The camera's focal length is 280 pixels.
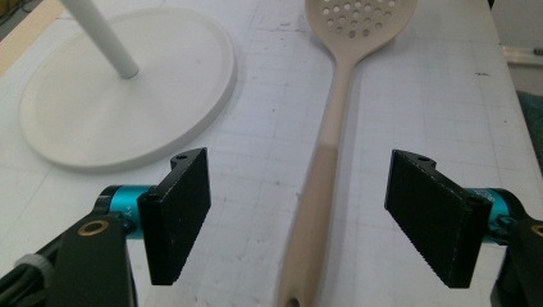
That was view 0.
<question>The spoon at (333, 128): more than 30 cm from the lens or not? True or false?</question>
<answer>false</answer>
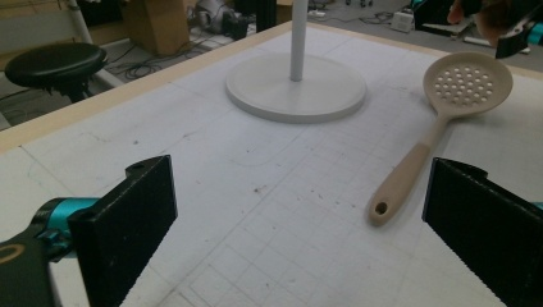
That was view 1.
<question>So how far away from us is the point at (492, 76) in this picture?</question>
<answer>Approximately 37.4 cm.</answer>
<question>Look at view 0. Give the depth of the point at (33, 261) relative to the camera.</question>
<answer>Roughly 6.2 cm from the viewpoint.</answer>
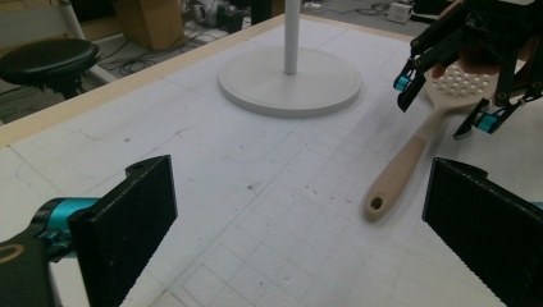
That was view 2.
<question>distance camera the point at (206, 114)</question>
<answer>Roughly 35.2 cm from the viewpoint.</answer>
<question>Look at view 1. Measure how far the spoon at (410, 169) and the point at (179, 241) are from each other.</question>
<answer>The distance is about 22.3 cm.</answer>
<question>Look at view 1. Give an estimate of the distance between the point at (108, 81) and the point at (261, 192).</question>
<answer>That's roughly 181.2 cm.</answer>
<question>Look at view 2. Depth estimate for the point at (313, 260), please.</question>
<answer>The point at (313, 260) sits about 20.8 cm away.</answer>
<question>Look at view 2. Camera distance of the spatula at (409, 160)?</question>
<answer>The depth is 27.2 cm.</answer>
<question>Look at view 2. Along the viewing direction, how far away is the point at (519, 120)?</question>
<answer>It's about 35.4 cm away.</answer>
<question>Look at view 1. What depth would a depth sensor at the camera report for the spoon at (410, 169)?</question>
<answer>That's 27.2 cm.</answer>
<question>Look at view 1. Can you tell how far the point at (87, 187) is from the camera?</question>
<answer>I'd estimate 26.3 cm.</answer>
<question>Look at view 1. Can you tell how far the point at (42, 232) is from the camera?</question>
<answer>It's 6.2 cm away.</answer>
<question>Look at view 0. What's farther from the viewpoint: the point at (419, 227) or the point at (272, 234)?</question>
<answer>Farther: the point at (272, 234)</answer>
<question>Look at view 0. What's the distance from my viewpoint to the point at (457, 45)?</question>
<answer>27.1 cm or so.</answer>
